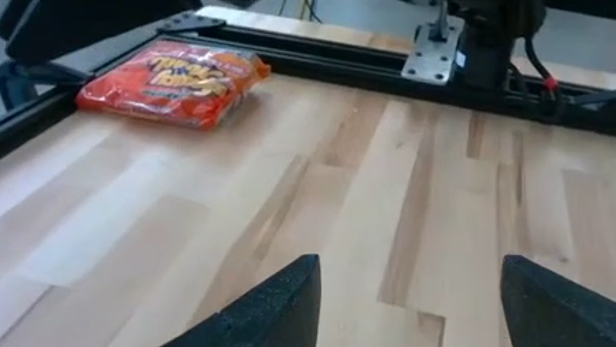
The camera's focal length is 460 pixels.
<question>Estimate the straight-line distance from the gripper tips to the orange packet. Give it in centimeters.</question>
<answer>From the end effector fingertips to the orange packet it is 37.5 cm.</answer>
